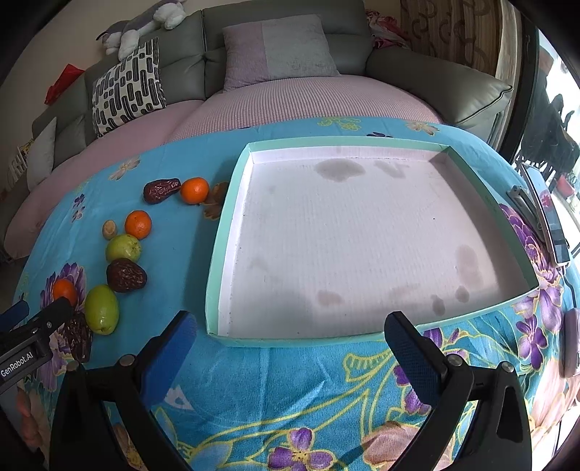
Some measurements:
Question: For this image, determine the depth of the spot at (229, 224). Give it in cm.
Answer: 18.8

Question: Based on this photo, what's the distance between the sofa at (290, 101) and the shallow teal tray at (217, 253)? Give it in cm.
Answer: 44.0

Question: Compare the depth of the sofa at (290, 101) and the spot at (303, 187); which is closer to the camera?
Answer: spot at (303, 187)

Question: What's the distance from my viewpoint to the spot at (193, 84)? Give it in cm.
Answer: 71.1

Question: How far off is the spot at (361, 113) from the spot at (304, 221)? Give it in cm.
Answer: 35.2

